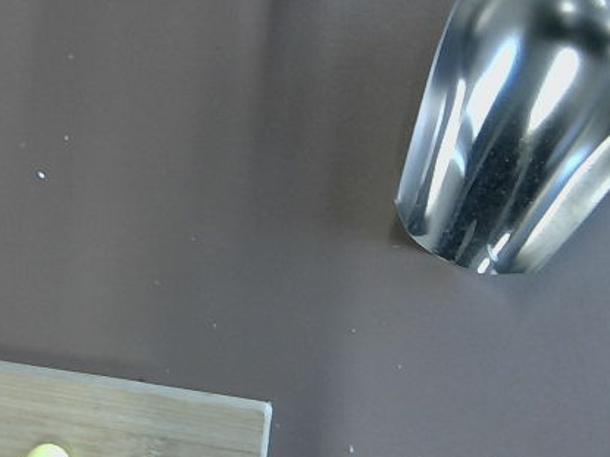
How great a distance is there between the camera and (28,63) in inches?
13.52

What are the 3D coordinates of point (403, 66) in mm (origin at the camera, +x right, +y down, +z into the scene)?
(47, -78, 330)

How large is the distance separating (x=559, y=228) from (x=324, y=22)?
14.4cm

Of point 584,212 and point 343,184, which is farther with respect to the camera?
point 343,184

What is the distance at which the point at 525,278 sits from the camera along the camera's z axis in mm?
323

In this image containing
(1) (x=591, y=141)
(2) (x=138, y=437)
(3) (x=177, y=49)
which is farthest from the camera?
(3) (x=177, y=49)

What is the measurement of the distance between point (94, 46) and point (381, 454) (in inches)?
9.71

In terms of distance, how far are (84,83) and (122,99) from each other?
23 millimetres

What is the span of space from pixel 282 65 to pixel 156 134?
7.2 centimetres

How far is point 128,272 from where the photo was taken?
33.6cm

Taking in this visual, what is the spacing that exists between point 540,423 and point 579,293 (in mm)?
62

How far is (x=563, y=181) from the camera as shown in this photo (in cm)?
29.8

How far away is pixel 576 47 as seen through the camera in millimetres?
297

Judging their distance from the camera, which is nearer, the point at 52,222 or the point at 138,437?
the point at 138,437

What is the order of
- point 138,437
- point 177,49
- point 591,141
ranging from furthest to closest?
1. point 177,49
2. point 138,437
3. point 591,141

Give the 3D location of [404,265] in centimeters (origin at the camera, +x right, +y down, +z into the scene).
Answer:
(4.7, 1.7, 32.7)

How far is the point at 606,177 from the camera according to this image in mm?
294

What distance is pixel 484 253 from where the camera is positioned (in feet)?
1.010

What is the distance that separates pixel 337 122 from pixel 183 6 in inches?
3.90

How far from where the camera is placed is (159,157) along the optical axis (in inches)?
13.27

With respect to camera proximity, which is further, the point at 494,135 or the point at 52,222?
the point at 52,222

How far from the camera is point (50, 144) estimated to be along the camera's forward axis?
0.341m

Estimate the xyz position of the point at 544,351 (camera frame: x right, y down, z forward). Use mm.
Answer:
(108, 56, 321)
